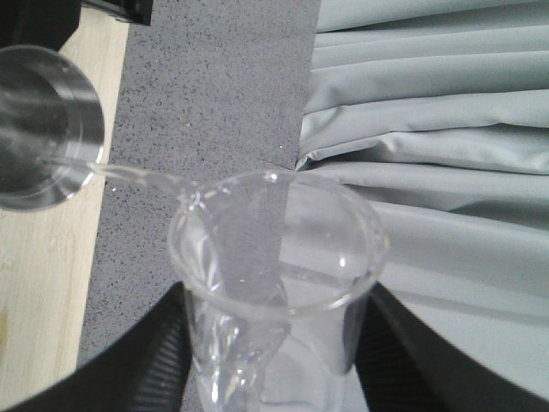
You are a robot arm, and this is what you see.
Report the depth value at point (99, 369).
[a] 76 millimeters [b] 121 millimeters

a

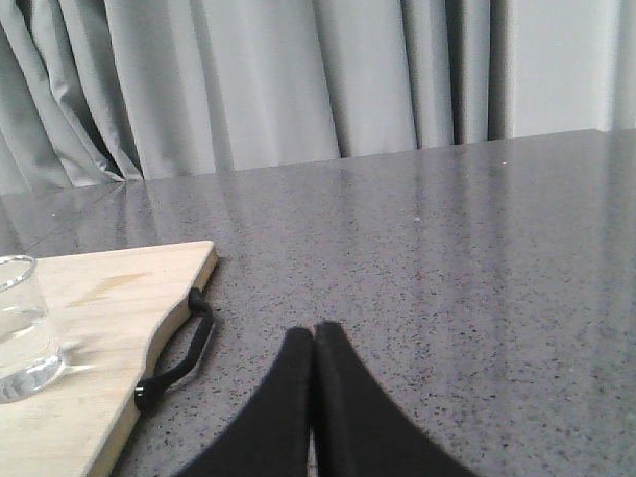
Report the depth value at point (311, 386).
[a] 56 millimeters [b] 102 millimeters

b

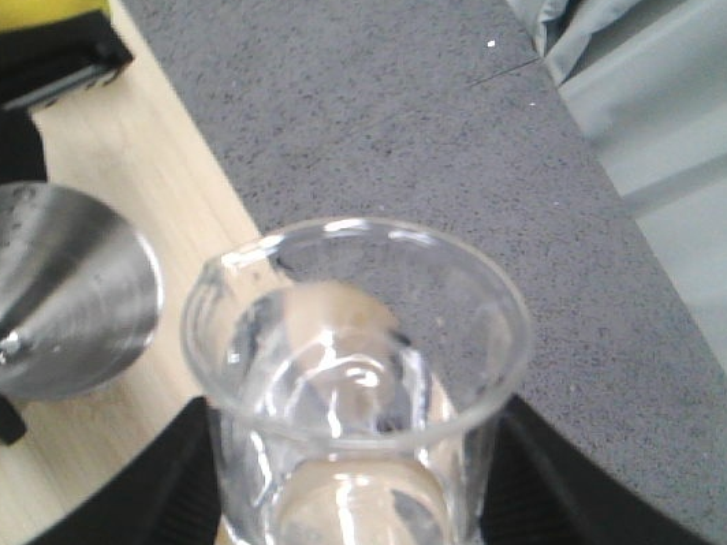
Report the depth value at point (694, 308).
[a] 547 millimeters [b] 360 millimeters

a

